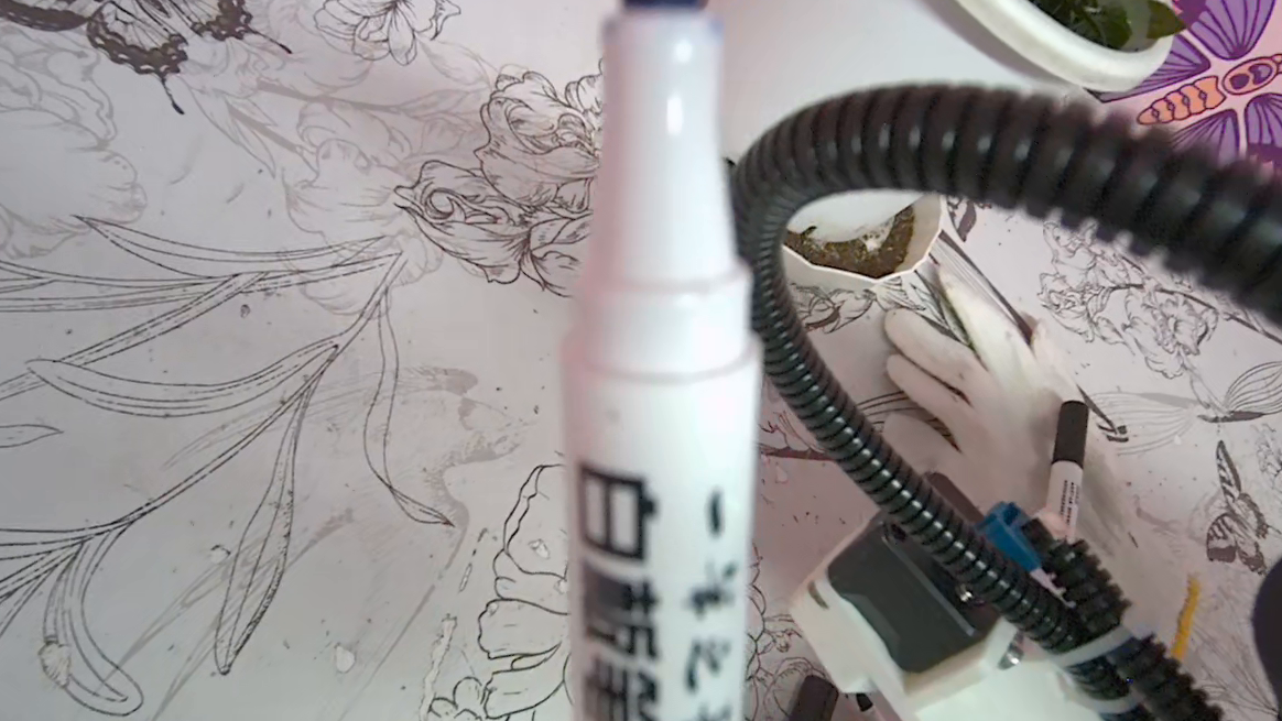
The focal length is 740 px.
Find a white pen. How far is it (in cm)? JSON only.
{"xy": [658, 358], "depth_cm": 4.6}
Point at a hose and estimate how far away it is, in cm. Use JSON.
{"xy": [1193, 207], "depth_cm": 6.1}
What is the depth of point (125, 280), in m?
0.221
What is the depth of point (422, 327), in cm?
25.8
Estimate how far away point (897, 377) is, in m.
0.348
